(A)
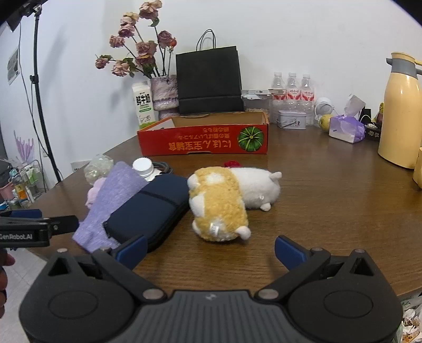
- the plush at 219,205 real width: 54 mm
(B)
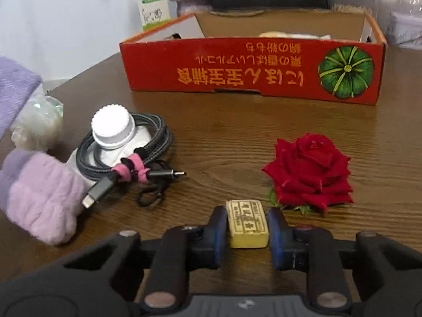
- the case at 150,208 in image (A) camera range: 226 mm
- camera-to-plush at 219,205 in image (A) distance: 187 mm
